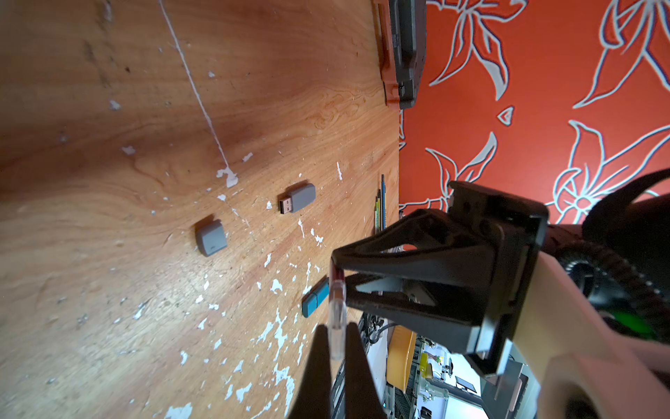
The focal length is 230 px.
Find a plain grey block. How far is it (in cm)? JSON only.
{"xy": [210, 236], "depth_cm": 14.2}
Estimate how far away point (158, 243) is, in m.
0.122
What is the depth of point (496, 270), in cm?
13.0
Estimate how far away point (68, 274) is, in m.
0.094
